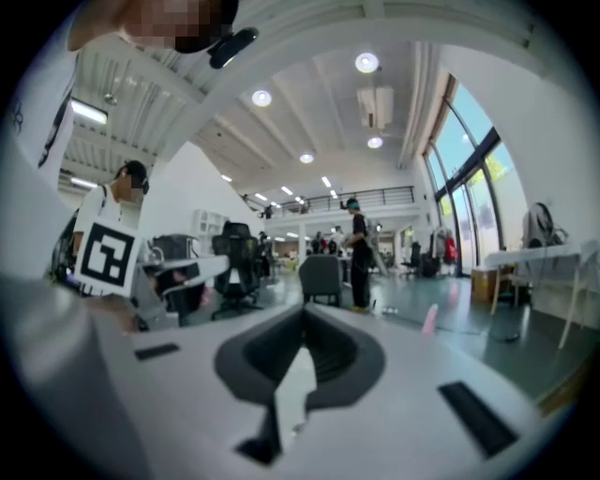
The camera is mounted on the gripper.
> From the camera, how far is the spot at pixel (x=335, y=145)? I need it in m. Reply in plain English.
The depth of the spot at pixel (x=335, y=145) is 6.19 m.
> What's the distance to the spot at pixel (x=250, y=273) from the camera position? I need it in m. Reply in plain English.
In this image, the depth of the spot at pixel (x=250, y=273) is roughly 1.55 m.
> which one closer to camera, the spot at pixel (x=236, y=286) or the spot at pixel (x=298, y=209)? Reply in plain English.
Weighing the spot at pixel (x=236, y=286) against the spot at pixel (x=298, y=209) for camera distance, the nearer is the spot at pixel (x=236, y=286).
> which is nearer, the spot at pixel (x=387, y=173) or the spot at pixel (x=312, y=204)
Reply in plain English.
Comparing the spot at pixel (x=387, y=173) with the spot at pixel (x=312, y=204), the nearer to the camera is the spot at pixel (x=387, y=173).
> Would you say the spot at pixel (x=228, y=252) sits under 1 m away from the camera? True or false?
false
